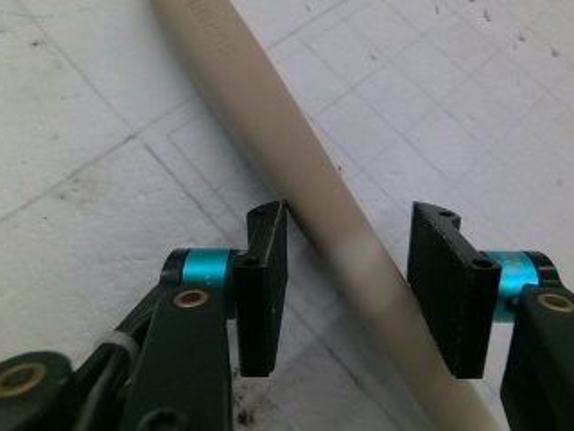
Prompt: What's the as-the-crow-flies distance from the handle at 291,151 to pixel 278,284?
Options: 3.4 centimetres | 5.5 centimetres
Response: 3.4 centimetres

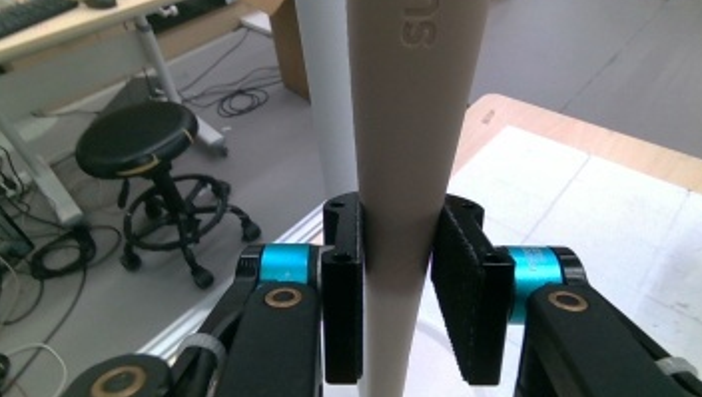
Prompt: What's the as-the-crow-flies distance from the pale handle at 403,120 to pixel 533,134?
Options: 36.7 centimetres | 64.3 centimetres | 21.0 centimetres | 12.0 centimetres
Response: 64.3 centimetres

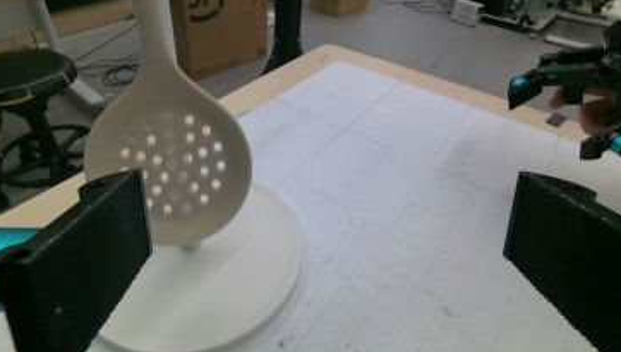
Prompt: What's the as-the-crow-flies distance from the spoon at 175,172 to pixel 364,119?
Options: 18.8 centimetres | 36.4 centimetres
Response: 36.4 centimetres

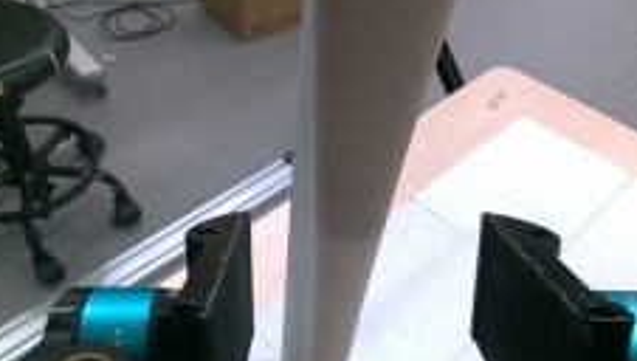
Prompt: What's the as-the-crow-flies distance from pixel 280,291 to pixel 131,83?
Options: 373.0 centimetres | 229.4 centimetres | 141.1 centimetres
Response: 141.1 centimetres

